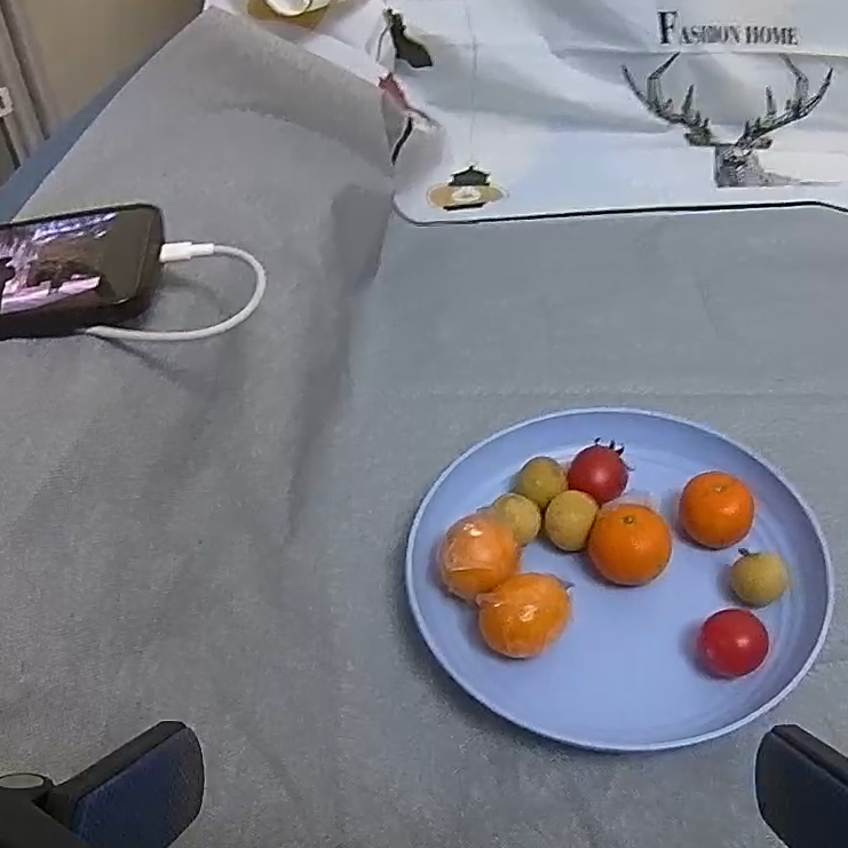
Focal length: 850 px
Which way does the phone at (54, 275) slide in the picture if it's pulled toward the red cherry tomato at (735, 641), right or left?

right

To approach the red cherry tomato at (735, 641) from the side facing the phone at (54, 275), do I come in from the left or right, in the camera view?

left

